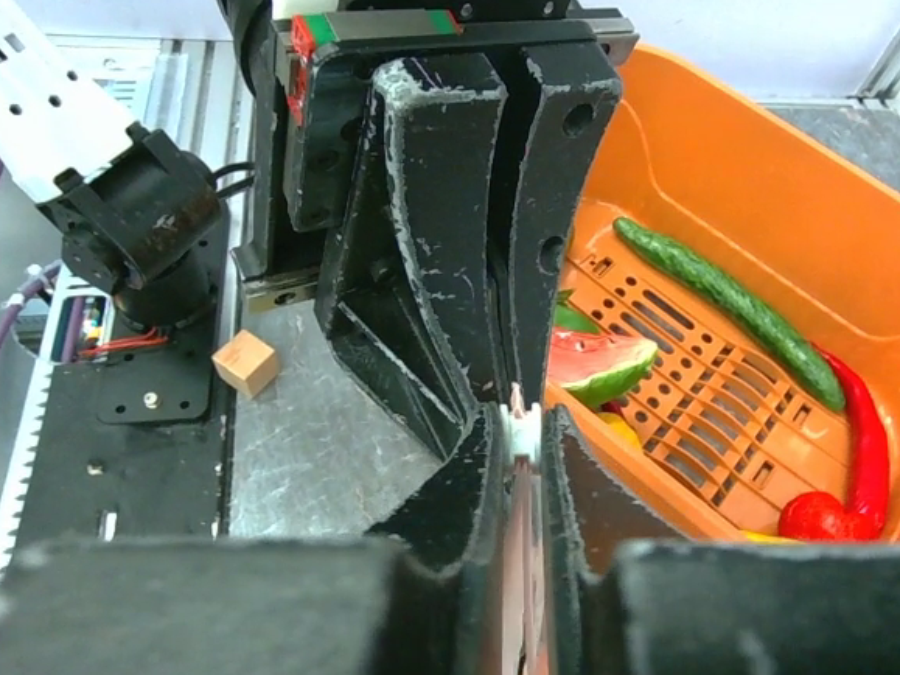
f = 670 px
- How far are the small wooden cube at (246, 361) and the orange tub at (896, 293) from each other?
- ~45.2 centimetres.
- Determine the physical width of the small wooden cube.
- ~3.9 centimetres.
